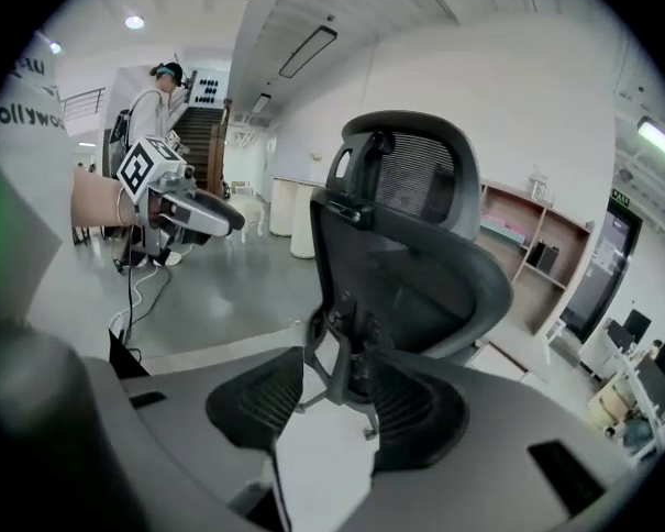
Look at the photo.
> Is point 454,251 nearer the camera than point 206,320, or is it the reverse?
Point 454,251.
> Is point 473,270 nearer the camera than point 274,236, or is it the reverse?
Point 473,270.
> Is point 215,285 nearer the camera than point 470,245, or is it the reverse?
Point 470,245.
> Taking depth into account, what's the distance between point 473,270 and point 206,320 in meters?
1.16 m.
